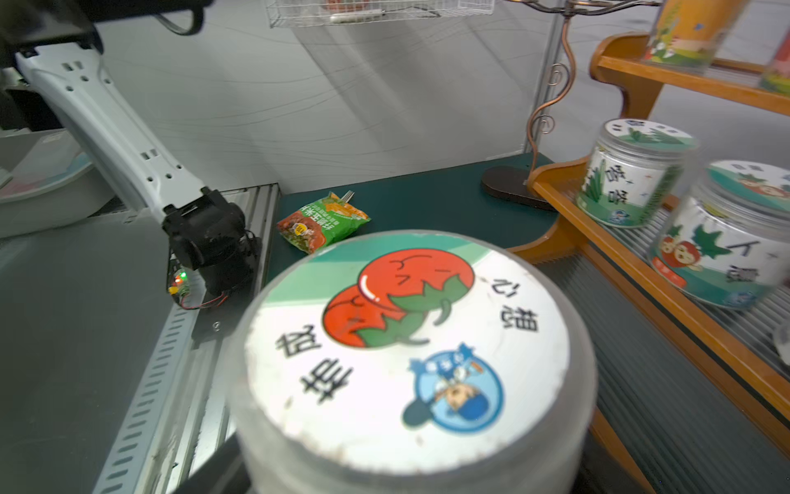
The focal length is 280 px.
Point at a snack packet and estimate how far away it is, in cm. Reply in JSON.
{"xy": [327, 220], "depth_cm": 54.7}
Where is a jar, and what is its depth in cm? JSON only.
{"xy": [640, 151], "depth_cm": 26.2}
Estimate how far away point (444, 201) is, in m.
0.664
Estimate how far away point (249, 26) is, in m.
0.510
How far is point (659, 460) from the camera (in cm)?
28.8
